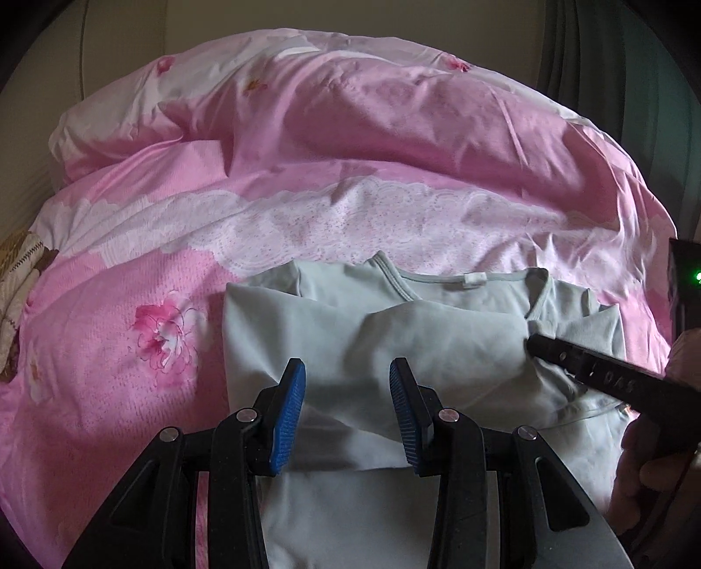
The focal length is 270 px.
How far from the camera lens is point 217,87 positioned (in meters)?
0.308

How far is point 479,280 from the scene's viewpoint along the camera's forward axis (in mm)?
206

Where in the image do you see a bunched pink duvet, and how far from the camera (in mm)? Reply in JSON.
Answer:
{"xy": [351, 123], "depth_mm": 286}

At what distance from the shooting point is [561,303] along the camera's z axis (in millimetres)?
208

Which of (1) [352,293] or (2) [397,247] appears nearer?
(1) [352,293]

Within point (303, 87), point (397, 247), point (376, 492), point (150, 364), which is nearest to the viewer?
point (376, 492)

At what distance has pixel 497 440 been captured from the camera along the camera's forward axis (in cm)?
6.8

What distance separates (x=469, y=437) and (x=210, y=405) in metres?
0.145

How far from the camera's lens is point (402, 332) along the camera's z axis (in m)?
0.153

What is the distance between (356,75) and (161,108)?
1.143ft

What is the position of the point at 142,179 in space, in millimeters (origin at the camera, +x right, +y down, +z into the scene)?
(-301, -174, 283)

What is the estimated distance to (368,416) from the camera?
13.3cm

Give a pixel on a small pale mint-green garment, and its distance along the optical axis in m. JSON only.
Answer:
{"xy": [394, 333], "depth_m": 0.153}

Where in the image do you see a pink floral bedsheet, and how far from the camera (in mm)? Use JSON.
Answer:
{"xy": [132, 394], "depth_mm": 126}

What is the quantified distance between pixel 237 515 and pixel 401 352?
121 mm

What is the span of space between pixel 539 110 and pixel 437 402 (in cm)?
46.0

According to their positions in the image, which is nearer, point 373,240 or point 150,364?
point 150,364

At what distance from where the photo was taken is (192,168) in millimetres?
303

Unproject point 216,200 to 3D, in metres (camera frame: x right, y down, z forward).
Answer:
(-0.152, -0.114, 0.274)

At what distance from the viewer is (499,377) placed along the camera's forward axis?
14.6 cm
